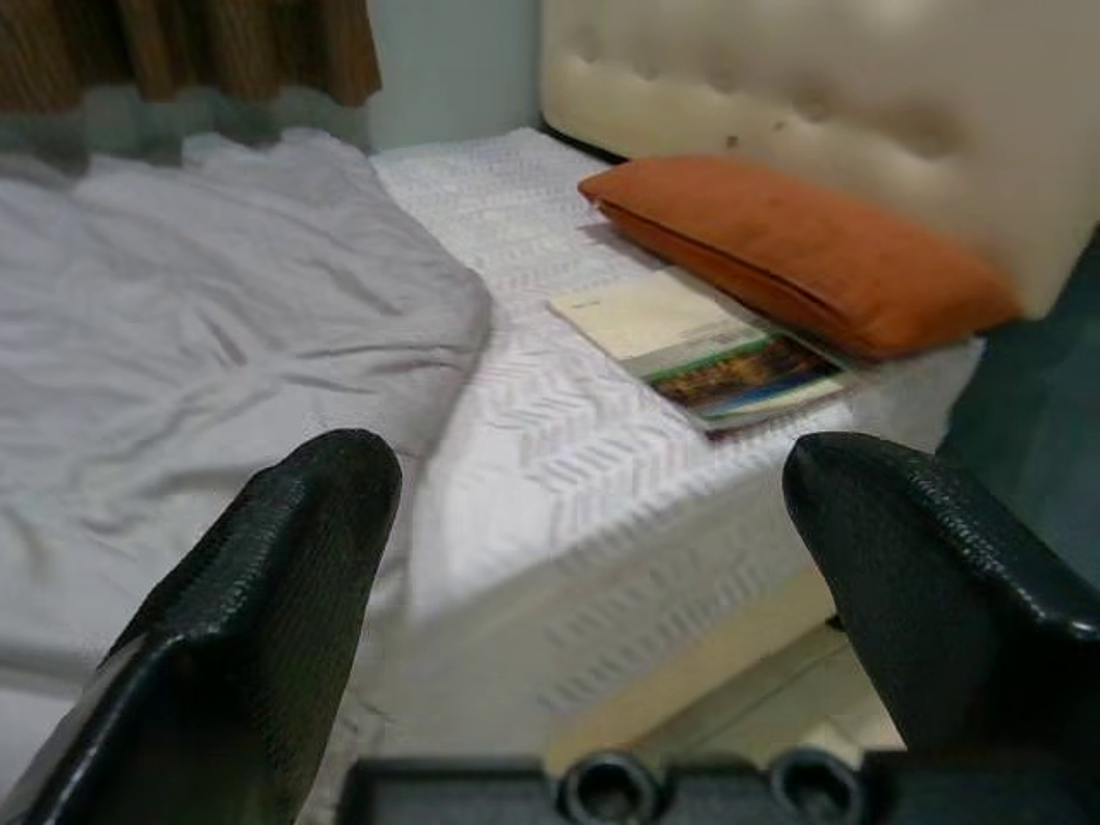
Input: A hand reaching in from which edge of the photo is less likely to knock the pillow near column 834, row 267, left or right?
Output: left
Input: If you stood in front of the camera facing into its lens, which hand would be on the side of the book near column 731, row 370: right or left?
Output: left
